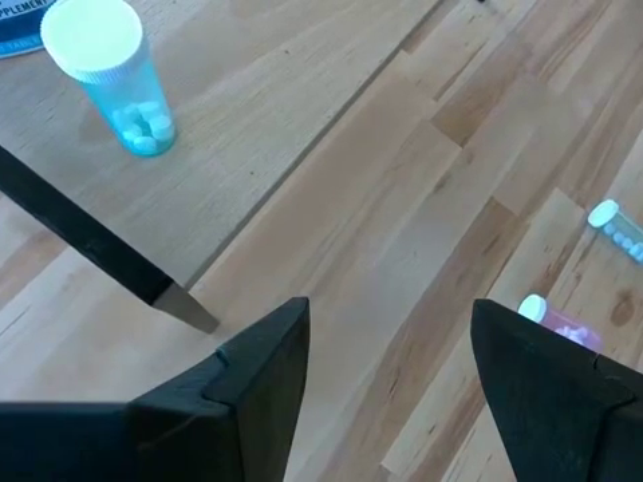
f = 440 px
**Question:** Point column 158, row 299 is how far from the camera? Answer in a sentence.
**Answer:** From the viewpoint of this photo, point column 158, row 299 is 0.15 metres away.

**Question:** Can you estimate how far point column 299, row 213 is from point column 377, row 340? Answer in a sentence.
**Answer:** Measured in 3D, the distance from point column 377, row 340 to point column 299, row 213 is 0.12 metres.

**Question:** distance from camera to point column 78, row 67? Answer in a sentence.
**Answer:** Point column 78, row 67 is at a depth of 0.13 metres.

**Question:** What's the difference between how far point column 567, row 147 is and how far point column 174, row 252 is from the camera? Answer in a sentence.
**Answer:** From the camera, point column 567, row 147 is more distant than point column 174, row 252 by 0.21 metres.

